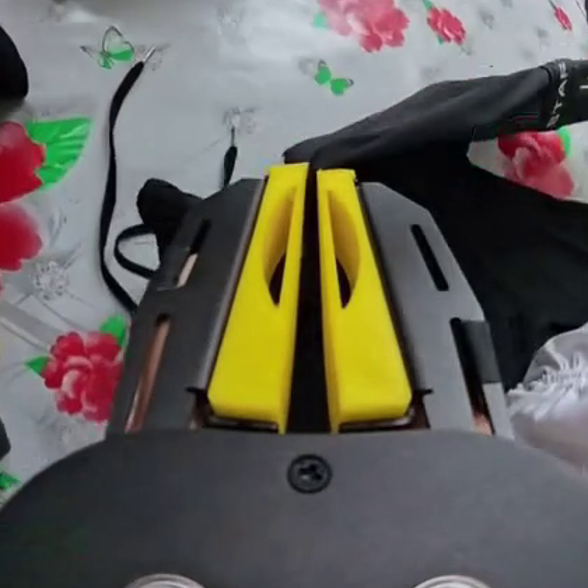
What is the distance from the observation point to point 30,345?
354mm

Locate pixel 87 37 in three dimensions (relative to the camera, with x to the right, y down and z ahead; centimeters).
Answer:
(-25.5, -28.1, 35.8)

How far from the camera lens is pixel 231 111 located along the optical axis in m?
0.43

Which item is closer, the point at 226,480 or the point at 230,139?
the point at 226,480

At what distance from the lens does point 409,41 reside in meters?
0.53

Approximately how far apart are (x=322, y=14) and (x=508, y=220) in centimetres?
44.3

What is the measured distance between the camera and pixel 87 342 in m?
0.38

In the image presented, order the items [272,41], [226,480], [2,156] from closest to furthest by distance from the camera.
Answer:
[226,480], [2,156], [272,41]

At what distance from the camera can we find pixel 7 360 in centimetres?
34.6

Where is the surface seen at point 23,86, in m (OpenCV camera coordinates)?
(-0.293, -0.193, 0.317)

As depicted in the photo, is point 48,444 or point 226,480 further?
point 48,444

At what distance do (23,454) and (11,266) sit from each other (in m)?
0.19

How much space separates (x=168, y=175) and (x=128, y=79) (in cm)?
12.6

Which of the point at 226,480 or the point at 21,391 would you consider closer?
the point at 226,480

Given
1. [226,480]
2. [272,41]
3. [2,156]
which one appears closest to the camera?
[226,480]

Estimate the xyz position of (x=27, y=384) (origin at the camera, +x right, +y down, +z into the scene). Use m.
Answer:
(-0.263, 0.109, 0.352)

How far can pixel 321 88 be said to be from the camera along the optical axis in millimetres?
469

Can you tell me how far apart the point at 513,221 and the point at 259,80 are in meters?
0.46

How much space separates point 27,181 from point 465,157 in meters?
0.59

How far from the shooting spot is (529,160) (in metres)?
0.61

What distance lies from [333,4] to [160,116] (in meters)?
0.33

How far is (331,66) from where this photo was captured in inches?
18.68

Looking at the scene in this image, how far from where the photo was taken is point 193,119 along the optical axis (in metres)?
0.41
